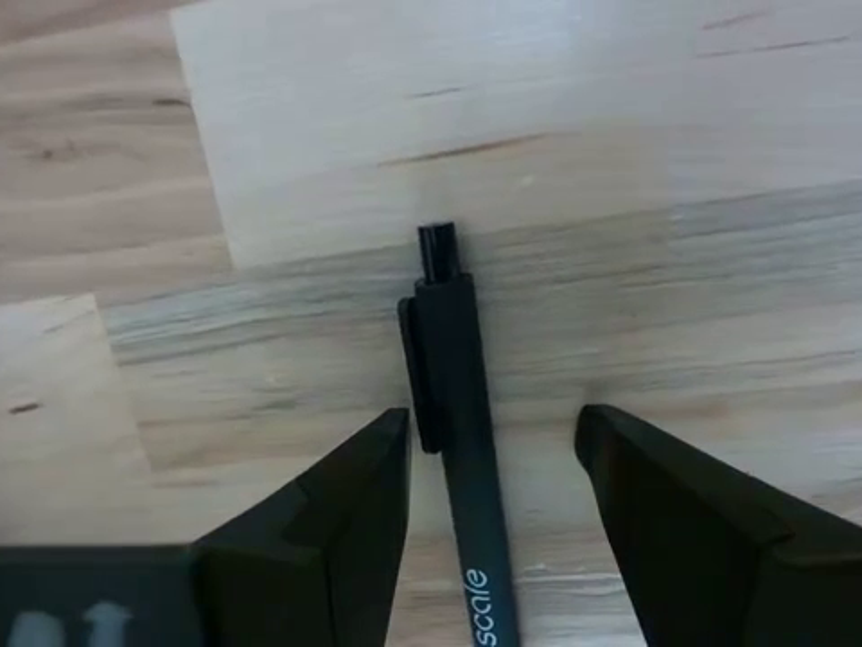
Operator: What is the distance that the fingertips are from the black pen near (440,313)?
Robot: 0.026 m
